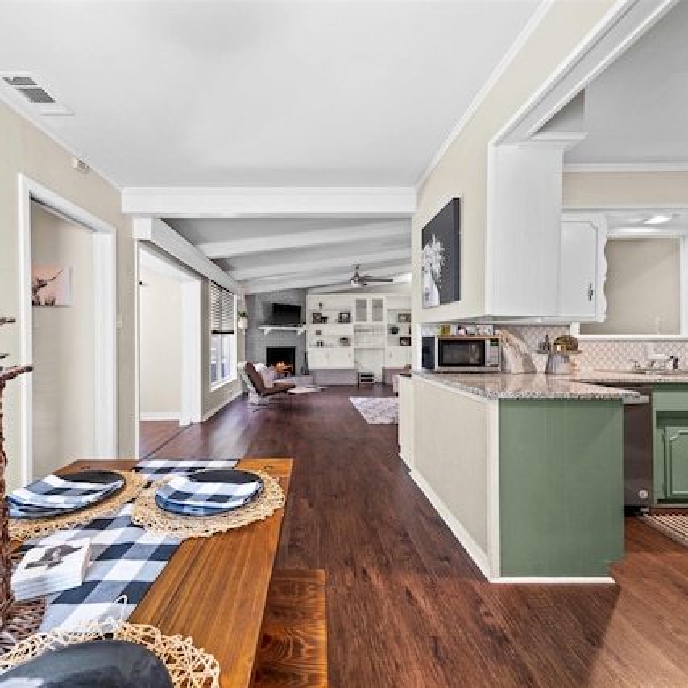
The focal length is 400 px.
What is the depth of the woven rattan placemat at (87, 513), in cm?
88.4
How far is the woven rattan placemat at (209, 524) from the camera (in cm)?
87.5
